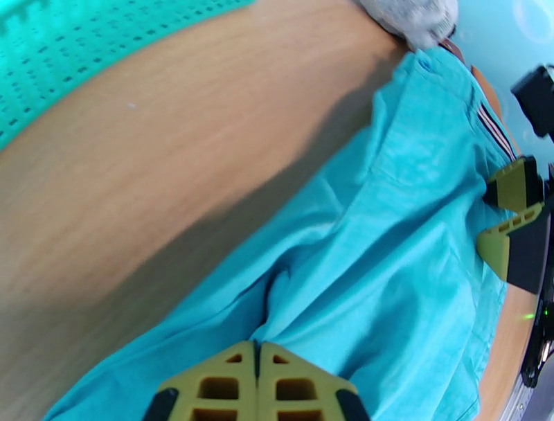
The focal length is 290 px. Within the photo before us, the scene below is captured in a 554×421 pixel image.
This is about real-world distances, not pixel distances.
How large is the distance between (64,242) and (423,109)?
25.6 centimetres

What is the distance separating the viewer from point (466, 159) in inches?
7.44

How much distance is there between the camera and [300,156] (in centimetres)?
17.7

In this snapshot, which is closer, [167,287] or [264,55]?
[167,287]

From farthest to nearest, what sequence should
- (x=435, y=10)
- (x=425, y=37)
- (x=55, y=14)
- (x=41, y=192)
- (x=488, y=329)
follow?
(x=425, y=37), (x=435, y=10), (x=488, y=329), (x=41, y=192), (x=55, y=14)

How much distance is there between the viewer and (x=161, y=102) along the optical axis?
0.162 metres

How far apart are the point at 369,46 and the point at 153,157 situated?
0.247 meters

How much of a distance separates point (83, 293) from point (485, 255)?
0.249 metres

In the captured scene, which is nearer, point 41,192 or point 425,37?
point 41,192

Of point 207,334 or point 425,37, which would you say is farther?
point 425,37

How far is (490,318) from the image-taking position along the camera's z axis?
0.154 m

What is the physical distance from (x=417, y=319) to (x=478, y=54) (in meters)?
0.539

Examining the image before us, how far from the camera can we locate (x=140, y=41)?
160 mm

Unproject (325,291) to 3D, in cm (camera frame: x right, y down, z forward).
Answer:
(3.0, 3.6, 12.8)

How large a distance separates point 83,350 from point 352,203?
15.4 cm

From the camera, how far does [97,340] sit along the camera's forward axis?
114 millimetres

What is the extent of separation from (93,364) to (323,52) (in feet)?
0.910

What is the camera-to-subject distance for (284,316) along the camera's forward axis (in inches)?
4.39

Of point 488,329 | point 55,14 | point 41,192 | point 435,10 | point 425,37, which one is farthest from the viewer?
point 425,37

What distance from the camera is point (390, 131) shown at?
0.171 metres

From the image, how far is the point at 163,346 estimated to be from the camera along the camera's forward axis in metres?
0.113

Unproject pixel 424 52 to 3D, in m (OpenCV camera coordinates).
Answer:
(0.172, -0.165, 0.228)

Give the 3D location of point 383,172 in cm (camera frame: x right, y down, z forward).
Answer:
(7.2, -2.3, 15.7)
